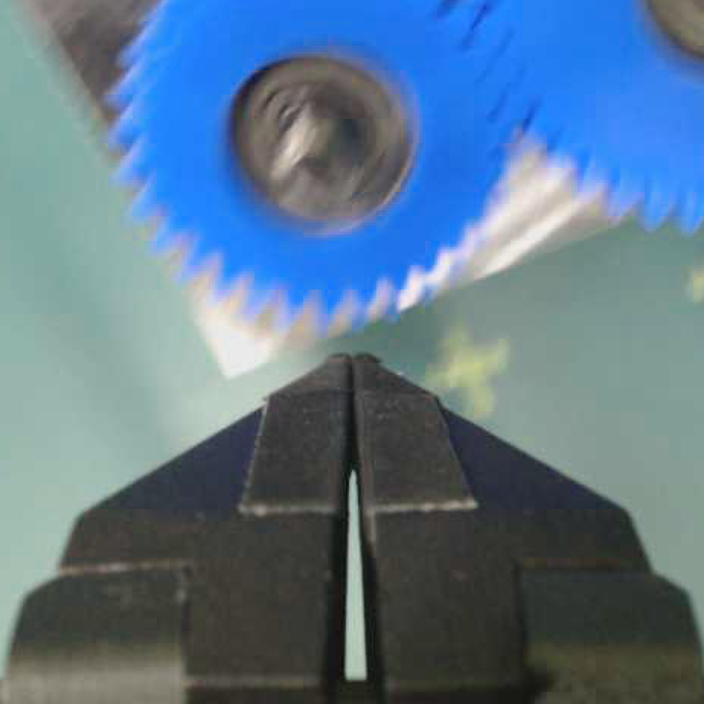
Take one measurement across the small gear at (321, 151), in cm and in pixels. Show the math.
Real span ≈ 5.9 cm
Edge pixels: (127, 151), (505, 151)
Span in the image = 505 - 127 = 378 px
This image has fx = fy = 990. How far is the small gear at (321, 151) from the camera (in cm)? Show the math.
Distance from the camera = focal length · real span / span in the image = 990 · 5.9 / 378 = 15.5 cm
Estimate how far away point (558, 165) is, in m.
0.16
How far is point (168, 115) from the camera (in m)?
0.15
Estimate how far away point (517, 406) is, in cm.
25.6
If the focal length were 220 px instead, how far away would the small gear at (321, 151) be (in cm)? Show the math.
Distance from the camera = focal length · real span / span in the image = 220 · 5.9 / 378 = 3.4 cm
